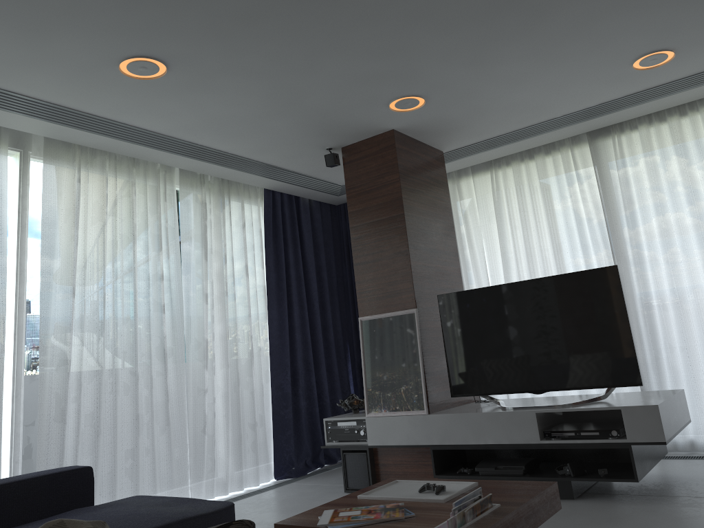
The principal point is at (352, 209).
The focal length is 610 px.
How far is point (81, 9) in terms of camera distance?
2.75 meters

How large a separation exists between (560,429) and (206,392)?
258 cm

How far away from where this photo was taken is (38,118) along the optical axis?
376 cm

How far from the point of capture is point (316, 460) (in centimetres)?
548

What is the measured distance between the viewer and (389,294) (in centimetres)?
439

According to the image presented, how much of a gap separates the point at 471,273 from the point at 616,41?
2.67 metres

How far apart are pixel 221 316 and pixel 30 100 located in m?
2.24

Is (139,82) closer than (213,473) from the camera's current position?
Yes

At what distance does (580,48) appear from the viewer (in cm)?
361

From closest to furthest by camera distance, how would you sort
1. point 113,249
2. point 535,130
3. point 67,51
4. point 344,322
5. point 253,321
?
point 67,51
point 113,249
point 535,130
point 253,321
point 344,322

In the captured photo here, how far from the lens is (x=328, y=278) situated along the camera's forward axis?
6.28 meters

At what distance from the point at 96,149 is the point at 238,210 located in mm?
1369

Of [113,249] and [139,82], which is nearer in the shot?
[139,82]

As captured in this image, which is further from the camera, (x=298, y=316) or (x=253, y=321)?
(x=298, y=316)

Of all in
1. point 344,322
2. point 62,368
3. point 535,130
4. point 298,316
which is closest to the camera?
point 62,368

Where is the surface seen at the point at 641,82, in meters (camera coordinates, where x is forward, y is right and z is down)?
(4.21, 2.00, -0.88)

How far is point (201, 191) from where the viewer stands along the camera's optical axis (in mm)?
5081

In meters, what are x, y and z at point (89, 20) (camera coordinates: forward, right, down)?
(2.83, -1.23, -0.88)

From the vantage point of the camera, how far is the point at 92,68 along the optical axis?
10.7ft

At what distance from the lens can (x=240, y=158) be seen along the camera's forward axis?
15.8ft

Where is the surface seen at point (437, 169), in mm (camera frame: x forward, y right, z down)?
(5025, 708, -334)

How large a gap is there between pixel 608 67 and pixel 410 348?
227 cm

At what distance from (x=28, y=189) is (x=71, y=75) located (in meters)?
1.16
